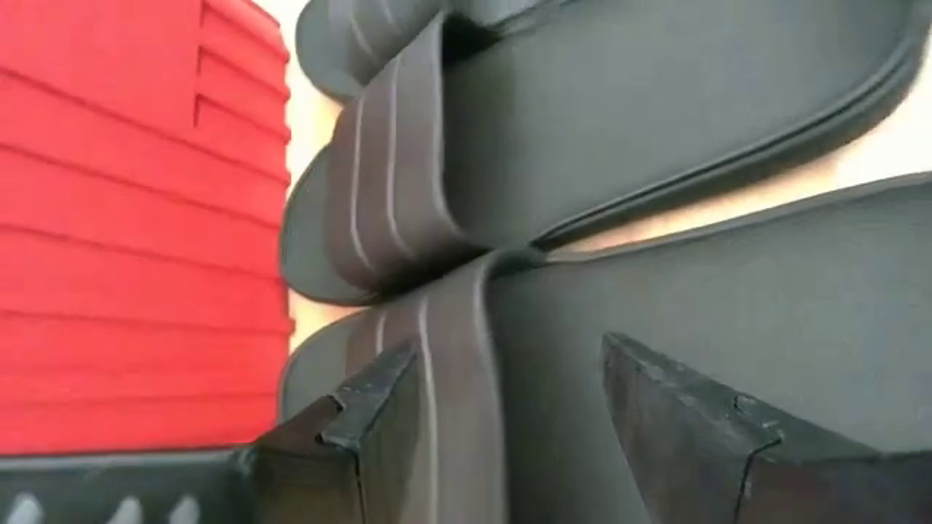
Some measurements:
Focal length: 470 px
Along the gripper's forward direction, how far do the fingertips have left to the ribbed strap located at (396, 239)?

6.9 cm

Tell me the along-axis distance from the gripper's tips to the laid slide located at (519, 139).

9.3 cm

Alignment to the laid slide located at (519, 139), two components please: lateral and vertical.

0.9 cm to the right; 4.0 cm up

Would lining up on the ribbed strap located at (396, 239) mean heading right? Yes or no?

no

